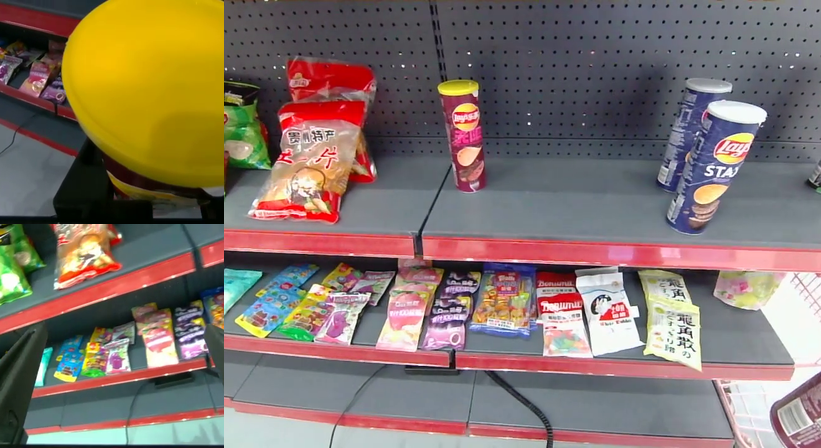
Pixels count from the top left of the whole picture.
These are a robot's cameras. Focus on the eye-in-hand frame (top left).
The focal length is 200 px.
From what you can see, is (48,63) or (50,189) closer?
(48,63)

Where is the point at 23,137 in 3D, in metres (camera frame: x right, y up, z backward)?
(-0.561, -0.167, -1.381)

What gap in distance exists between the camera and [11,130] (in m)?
1.42

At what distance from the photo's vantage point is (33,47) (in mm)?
1098

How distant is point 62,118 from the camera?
4.250 ft

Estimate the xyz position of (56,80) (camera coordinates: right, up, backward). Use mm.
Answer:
(-238, 138, -925)

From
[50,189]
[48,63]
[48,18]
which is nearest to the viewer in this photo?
[48,18]

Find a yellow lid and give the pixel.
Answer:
(186, 87)

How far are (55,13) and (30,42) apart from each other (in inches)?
29.17

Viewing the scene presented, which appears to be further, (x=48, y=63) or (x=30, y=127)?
(x=30, y=127)

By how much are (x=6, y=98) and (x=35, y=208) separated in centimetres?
74.2

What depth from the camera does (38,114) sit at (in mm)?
1345

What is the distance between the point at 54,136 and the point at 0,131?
0.44 meters

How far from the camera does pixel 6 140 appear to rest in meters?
1.39

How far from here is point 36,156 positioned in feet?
4.27

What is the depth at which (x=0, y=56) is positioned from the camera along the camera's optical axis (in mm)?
1066

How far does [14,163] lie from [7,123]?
253 mm

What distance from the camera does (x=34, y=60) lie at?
1.02m
